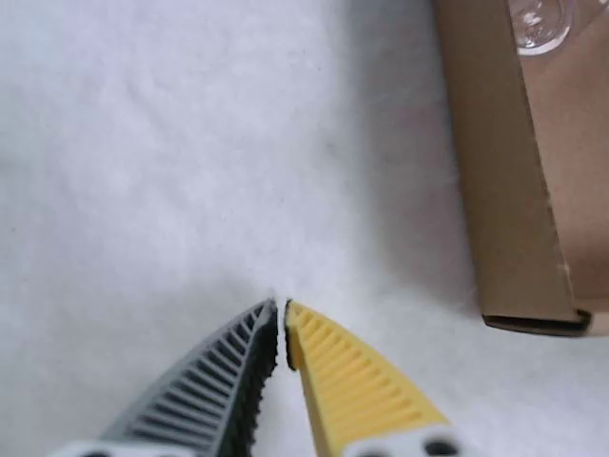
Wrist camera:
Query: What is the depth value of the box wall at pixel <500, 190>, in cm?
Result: 13 cm
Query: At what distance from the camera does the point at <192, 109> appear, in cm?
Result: 17 cm
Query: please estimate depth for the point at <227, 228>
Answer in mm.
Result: 162 mm
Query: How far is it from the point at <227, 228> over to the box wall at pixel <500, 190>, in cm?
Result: 9 cm
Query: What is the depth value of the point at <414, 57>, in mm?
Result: 172 mm
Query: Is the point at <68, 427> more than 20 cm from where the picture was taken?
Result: no
